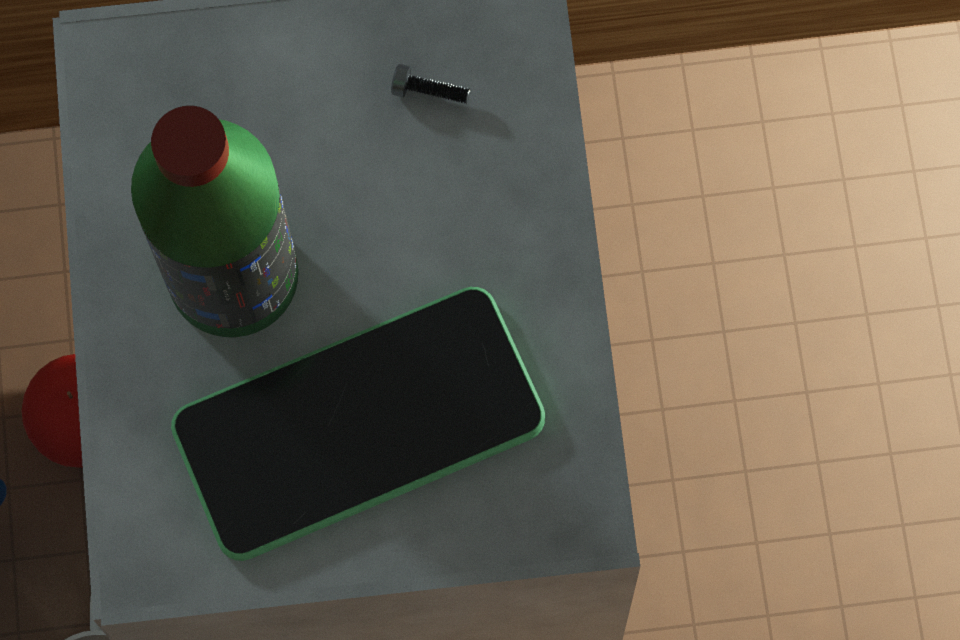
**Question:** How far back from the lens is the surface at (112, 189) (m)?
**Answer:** 1.23

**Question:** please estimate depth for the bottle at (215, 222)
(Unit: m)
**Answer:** 1.08

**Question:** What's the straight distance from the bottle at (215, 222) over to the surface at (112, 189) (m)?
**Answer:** 0.17

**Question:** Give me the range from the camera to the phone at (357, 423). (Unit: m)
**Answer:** 1.18

